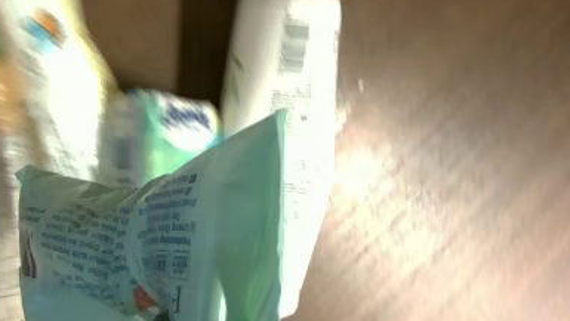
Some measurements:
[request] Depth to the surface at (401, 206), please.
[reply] 0.335 metres
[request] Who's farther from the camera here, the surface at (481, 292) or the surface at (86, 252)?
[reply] the surface at (481, 292)
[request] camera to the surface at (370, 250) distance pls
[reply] 0.331 metres
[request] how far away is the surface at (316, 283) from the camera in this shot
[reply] 0.318 metres
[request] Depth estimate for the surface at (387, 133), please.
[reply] 0.320 metres
